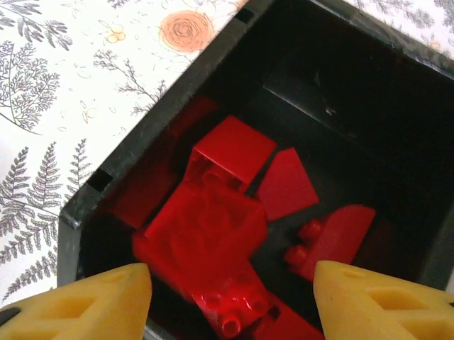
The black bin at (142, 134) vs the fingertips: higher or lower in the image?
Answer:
Higher
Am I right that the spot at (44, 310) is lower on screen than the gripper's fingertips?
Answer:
Yes
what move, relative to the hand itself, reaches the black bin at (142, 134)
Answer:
Left by 34 mm, up by 39 mm, forward by 32 mm
